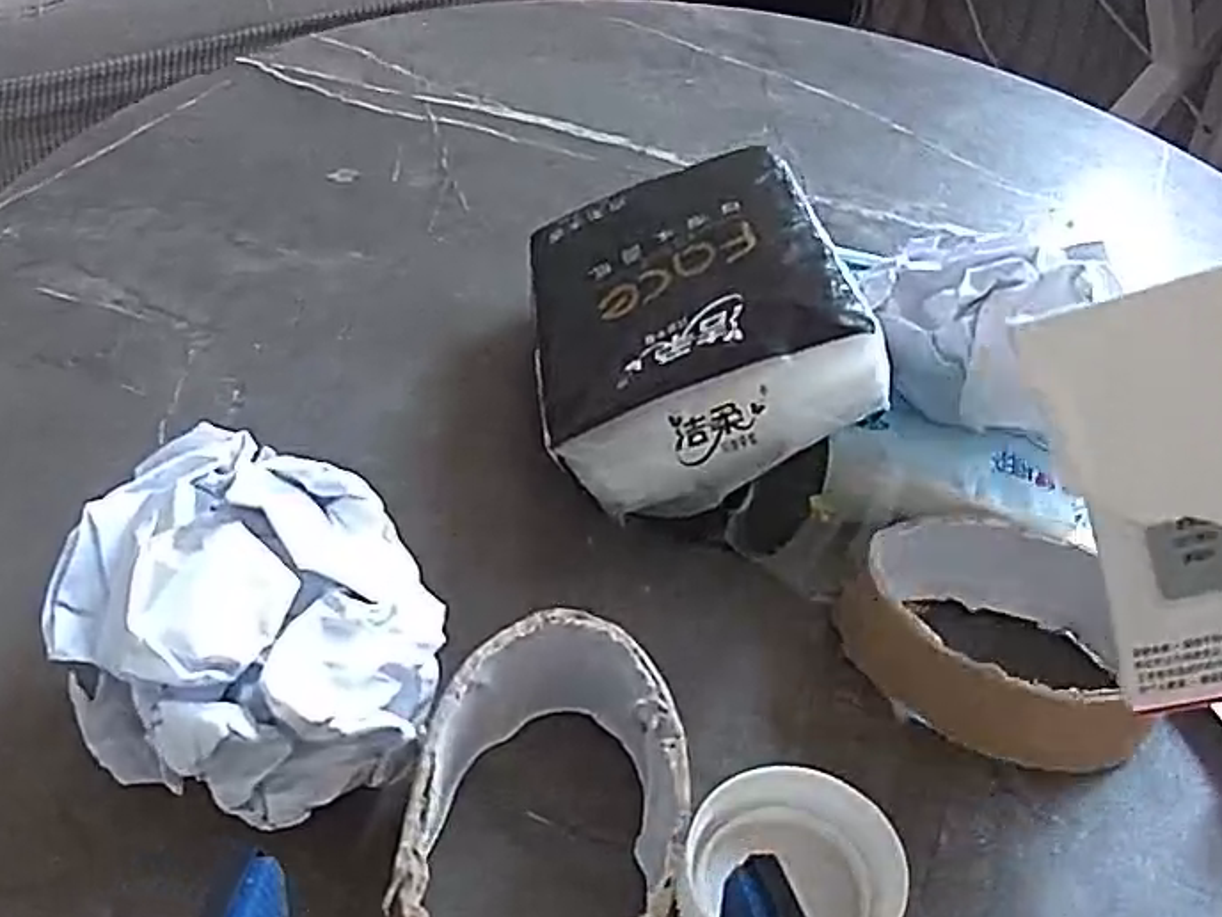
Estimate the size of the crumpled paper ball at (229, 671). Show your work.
True size ~ 4.5 cm
Edge pixels: (184, 792), (309, 459)
Size in the image = sqrt((309 - 184)**2 + (792 - 459)**2) = 356 px
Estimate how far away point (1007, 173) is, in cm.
29.8
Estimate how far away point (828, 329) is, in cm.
15.4
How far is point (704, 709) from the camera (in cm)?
16.4
